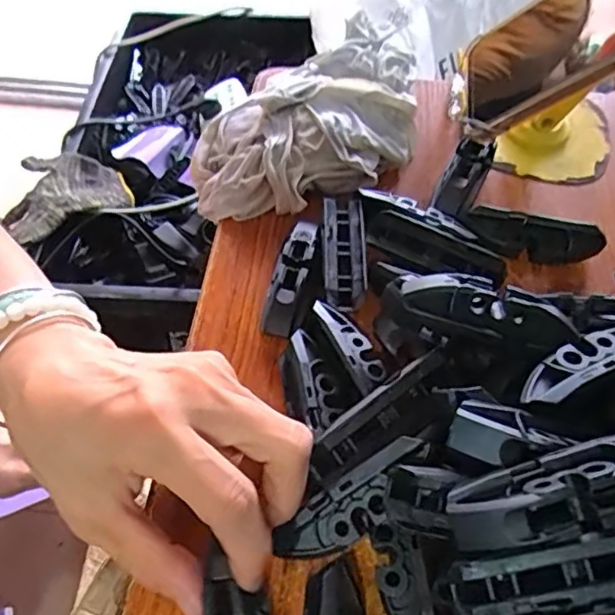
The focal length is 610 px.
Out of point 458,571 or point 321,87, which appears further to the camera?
point 321,87

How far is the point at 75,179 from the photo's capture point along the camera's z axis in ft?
2.497

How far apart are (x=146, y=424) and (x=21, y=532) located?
734 millimetres

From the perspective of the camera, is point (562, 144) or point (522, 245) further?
point (562, 144)

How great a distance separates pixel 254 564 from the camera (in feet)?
0.691

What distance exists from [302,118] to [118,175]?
0.511 meters

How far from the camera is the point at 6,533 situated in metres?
0.801

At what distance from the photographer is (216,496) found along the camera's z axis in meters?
0.198

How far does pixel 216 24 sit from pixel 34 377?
929 mm

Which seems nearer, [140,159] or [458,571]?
[458,571]

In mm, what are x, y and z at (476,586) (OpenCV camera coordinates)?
(51, 85, 193)

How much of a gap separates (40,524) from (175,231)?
0.428m

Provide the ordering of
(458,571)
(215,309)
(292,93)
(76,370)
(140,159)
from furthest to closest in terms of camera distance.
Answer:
(140,159) > (292,93) > (215,309) > (76,370) > (458,571)

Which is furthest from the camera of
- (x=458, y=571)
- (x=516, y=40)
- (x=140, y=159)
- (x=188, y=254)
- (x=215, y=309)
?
(x=516, y=40)

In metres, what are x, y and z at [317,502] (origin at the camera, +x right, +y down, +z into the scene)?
(0.003, 0.072, 0.230)

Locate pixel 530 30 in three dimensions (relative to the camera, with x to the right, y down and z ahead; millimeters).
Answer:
(638, -794, 1725)

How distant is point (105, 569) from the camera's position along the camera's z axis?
0.424 meters

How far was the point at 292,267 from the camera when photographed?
0.303 metres

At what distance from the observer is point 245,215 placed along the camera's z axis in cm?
34.0

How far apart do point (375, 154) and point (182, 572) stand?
240mm

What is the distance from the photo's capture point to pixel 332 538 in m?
0.228

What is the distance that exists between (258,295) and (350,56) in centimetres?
17.2

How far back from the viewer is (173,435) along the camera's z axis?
19.9 centimetres
